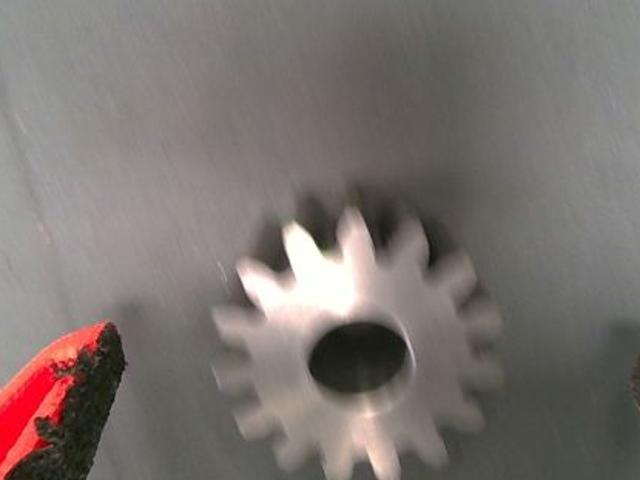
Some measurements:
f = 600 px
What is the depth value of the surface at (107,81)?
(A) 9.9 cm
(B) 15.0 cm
(A) 9.9 cm

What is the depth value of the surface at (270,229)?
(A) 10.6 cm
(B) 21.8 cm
(A) 10.6 cm

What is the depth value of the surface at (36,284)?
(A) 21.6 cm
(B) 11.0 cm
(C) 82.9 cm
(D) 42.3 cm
(B) 11.0 cm

